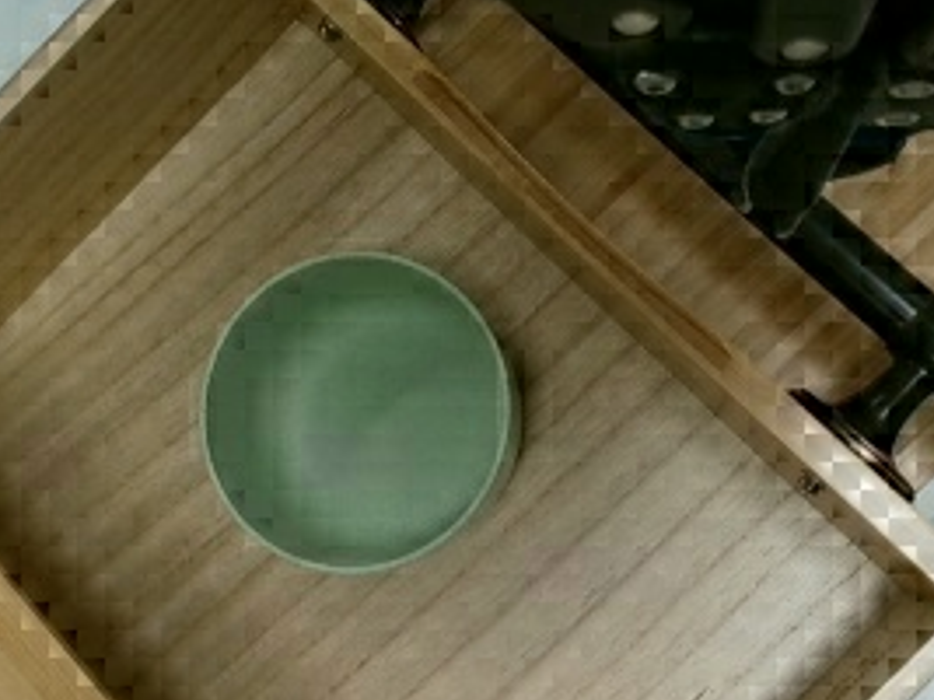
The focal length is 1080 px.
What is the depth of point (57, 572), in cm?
43.2
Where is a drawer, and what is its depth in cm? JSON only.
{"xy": [638, 684], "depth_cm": 39.8}
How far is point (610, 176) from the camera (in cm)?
42.9
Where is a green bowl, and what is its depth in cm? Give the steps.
Location: (358, 407)
Edge pixels: (246, 302), (464, 520)
Apparent size = √((464 - 246)² + (520 - 302)²) = 308 px
Actual size ≈ 11.2 cm
Depth = focal length × actual size / apparent size = 1080 × 11.2 / 308 = 39.3 cm
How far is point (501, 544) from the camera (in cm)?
41.1
